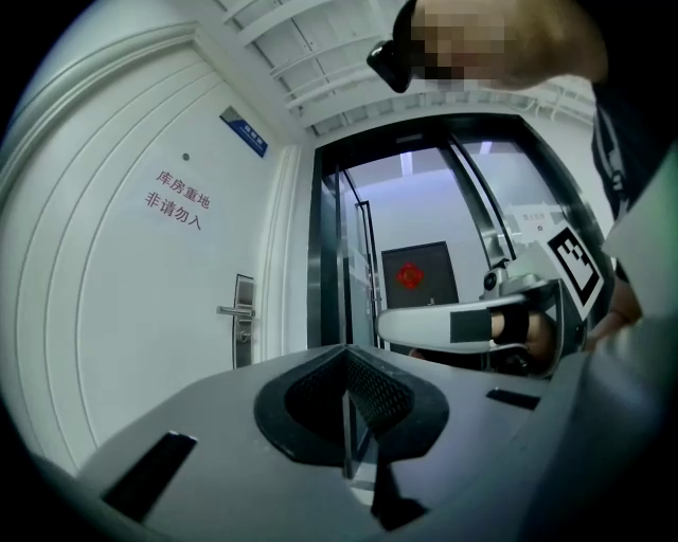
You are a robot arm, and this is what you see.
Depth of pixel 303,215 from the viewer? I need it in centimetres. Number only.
89.5
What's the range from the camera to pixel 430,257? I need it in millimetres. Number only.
3076
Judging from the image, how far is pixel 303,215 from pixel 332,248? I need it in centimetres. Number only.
25.7
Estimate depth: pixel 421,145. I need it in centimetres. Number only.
103.5
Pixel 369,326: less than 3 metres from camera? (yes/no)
Yes.
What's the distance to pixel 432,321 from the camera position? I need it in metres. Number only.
0.087
